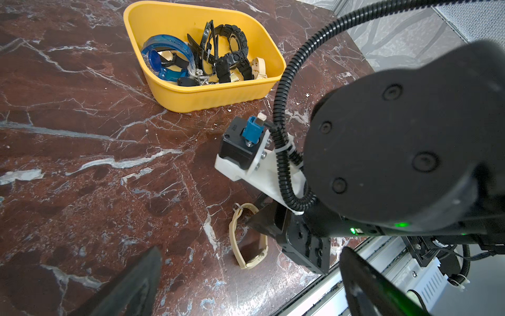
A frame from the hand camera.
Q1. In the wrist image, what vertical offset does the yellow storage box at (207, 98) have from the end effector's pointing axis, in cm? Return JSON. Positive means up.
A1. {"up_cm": 4.1}

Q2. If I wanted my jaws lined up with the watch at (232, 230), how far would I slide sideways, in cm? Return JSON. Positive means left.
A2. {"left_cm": 2.5}

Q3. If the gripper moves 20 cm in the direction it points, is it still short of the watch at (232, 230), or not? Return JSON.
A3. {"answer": false}

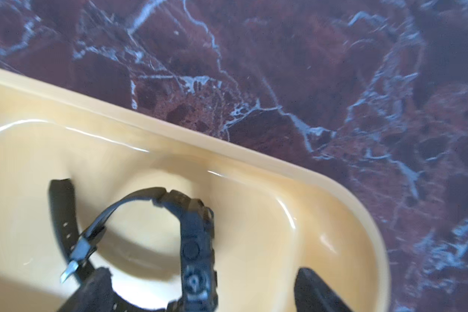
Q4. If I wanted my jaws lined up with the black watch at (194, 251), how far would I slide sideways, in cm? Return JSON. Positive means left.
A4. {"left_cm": 0.4}

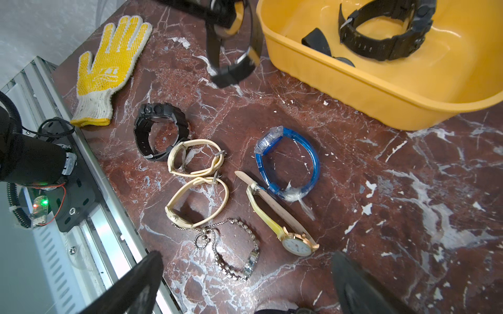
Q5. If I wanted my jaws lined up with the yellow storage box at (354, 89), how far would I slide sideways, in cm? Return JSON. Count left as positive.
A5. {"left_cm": -11.2}

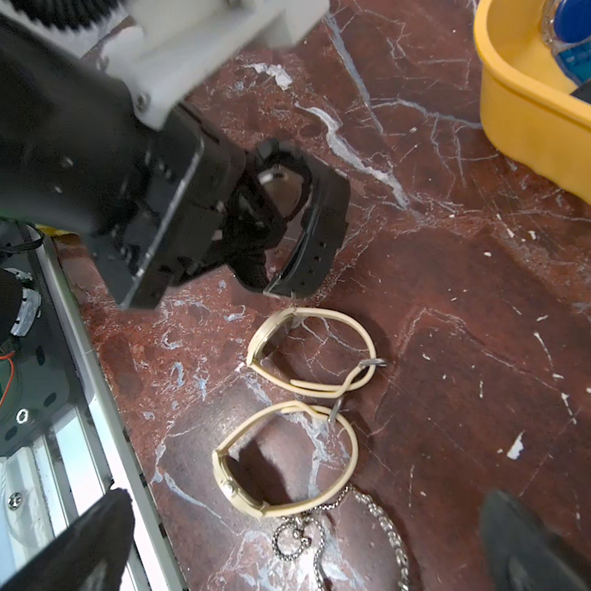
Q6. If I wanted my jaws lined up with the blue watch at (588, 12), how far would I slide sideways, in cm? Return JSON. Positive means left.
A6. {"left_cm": -16.4}

